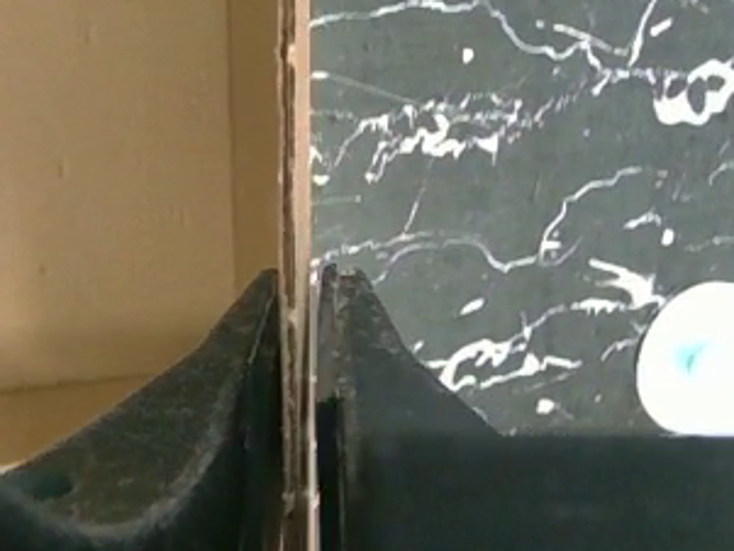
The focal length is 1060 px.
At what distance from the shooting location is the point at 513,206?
432 millimetres

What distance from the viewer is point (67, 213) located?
1.205 feet

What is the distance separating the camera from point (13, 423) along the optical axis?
1.193 ft

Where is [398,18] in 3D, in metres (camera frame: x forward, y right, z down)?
(0.395, 0.012, -0.098)

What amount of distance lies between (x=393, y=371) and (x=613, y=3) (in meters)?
0.357

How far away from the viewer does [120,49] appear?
0.356m

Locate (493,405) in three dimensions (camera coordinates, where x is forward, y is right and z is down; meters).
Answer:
(0.453, 0.053, 0.054)

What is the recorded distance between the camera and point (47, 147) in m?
0.358

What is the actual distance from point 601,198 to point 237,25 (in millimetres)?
175

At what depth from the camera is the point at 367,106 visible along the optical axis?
400 millimetres

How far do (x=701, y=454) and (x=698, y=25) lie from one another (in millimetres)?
440

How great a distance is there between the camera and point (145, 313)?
0.386 m

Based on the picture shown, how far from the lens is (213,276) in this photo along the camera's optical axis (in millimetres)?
390

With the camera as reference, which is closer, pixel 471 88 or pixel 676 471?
pixel 676 471

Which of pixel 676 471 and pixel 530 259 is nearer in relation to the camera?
pixel 676 471

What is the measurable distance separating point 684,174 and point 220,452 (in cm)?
40.4

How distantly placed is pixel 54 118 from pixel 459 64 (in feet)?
0.508

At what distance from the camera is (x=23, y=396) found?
37.6 cm

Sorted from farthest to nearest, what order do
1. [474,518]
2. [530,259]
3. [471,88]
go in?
[530,259] → [471,88] → [474,518]

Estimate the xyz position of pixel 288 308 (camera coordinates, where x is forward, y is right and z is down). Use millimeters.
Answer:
(125, -9, 4)

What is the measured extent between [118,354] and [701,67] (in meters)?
0.267

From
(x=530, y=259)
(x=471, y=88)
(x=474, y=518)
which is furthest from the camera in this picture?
(x=530, y=259)
